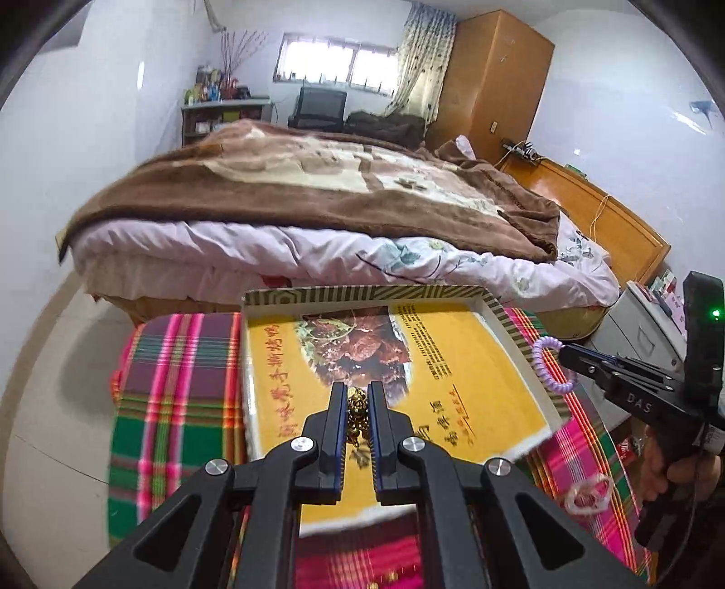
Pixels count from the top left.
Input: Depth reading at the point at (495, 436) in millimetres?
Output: 243 millimeters
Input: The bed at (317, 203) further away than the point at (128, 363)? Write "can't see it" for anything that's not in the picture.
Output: yes
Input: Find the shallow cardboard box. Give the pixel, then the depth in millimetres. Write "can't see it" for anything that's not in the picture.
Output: (363, 294), 324 millimeters
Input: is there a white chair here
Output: no
